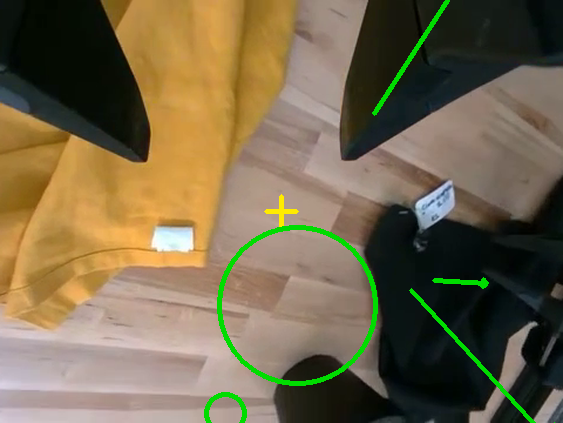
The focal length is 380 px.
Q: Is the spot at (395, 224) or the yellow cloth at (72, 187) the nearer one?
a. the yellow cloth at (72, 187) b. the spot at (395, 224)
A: a.
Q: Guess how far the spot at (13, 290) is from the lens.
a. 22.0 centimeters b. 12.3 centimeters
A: a.
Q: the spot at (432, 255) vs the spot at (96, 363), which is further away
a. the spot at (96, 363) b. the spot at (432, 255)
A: b.
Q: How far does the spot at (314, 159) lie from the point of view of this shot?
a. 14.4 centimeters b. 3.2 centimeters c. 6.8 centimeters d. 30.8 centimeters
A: d.
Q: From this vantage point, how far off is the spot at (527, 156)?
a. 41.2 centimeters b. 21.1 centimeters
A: a.
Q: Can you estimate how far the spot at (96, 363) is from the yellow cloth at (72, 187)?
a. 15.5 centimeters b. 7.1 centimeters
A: a.
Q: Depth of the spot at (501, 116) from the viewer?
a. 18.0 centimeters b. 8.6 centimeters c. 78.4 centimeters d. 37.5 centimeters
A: d.
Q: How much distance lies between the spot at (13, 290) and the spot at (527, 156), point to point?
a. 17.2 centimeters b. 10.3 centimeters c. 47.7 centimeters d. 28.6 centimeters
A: c.
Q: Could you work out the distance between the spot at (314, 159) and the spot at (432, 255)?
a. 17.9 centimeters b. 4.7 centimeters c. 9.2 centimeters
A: a.
